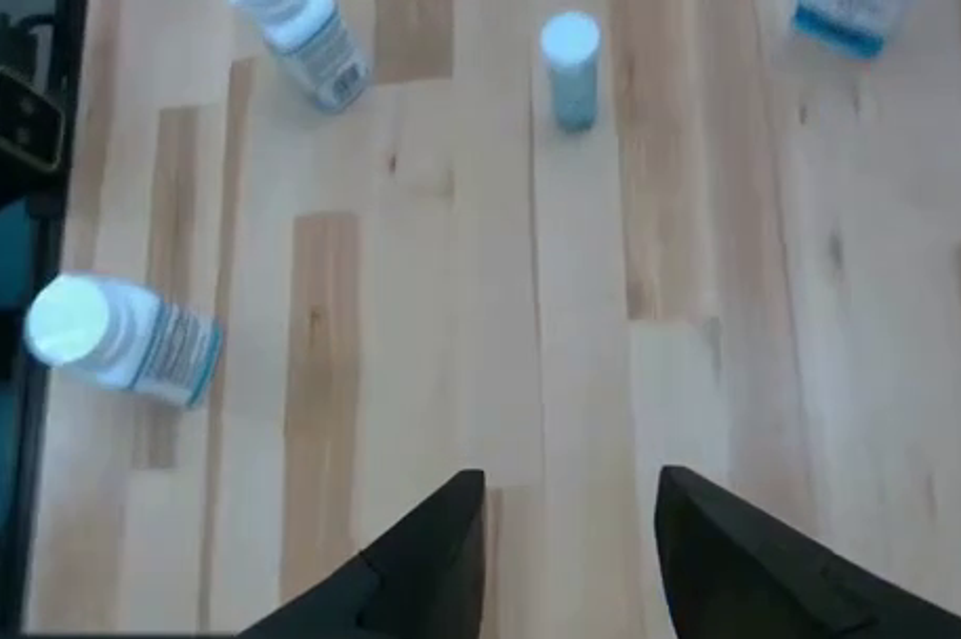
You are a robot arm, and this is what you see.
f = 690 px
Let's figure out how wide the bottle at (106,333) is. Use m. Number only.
0.05
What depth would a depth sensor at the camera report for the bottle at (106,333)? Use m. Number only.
0.29
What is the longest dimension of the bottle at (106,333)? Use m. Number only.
0.09
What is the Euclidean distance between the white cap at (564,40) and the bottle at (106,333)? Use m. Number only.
0.24
